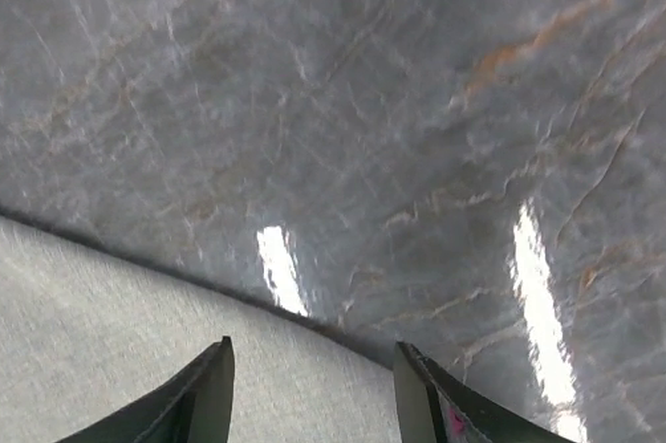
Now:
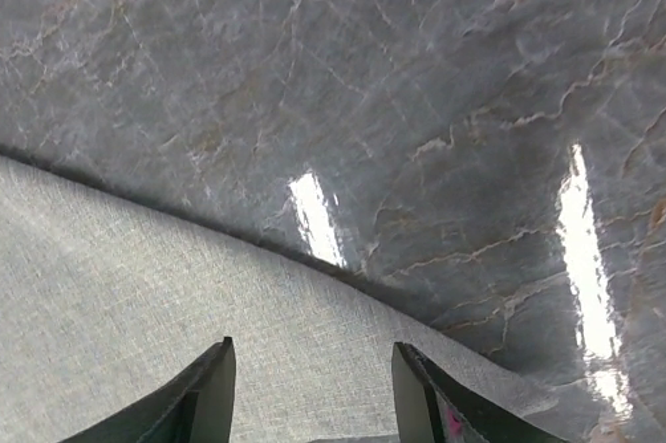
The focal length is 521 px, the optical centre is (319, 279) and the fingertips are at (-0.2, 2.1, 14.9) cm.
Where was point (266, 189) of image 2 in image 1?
[253, 252]
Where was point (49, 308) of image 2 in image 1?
[41, 360]
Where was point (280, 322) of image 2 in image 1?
[265, 372]
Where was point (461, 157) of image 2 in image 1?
[424, 228]
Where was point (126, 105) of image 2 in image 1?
[128, 176]
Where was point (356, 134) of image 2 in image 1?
[334, 207]
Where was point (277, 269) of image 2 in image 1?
[264, 324]
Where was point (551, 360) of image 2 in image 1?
[505, 403]
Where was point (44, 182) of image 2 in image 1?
[47, 243]
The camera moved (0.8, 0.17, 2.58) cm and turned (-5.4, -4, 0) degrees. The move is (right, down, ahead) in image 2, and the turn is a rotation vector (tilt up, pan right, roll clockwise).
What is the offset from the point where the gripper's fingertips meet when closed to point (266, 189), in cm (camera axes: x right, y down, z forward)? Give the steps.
In image 1: (253, 252)
Lens distortion: small
With the camera's turn undone = (253, 252) rotated by (5.4, 4, 0) degrees = (289, 203)
Shift in x = 289 - 266 = 23 px
Pixels from centre = 289 - 319 = -30 px
Depth = (focal length · move right - pixels from centre · move ahead) / shift = (521 · 0.8 - (-30) · 2.58) / 23 = (416.8 - (-77.4)) / 23 = 494.2 / 23 = 21.5 cm
Right of the camera = (x - centre x) · depth / focal length = (266 - 319) · 21.5 / 521 = -2.2 cm
Down from the camera = (y - centre y) · depth / focal length = (189 - 279) · 21.5 / 521 = -3.7 cm
Offset = (right, down, depth) - fingertips = (-2.2, -3.7, 21.5) - (-0.2, 2.1, 14.9) = (-2.0, -5.8, 6.6) cm
Between the fingers? no
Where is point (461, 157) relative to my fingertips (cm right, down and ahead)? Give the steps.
In image 1: (424, 228)
Lens distortion: small
With the camera's turn undone = (424, 228) rotated by (5.4, 4, 0) degrees = (464, 176)
Shift in y = 176 - 157 = 19 px
Pixels from centre = 176 - 279 = -103 px
Depth = (focal length · move down - pixels from centre · move ahead) / shift = (521 · 0.17 - (-103) · 2.58) / 19 = (88.57 - (-265.74)) / 19 = 354.31 / 19 = 18.6 cm
Right of the camera = (x - centre x) · depth / focal length = (461 - 319) · 18.6 / 521 = 5.1 cm
Down from the camera = (y - centre y) · depth / focal length = (157 - 279) · 18.6 / 521 = -4.4 cm
Offset = (right, down, depth) - fingertips = (5.1, -4.4, 18.6) - (-0.2, 2.1, 14.9) = (5.3, -6.5, 3.7) cm
Between the fingers? no
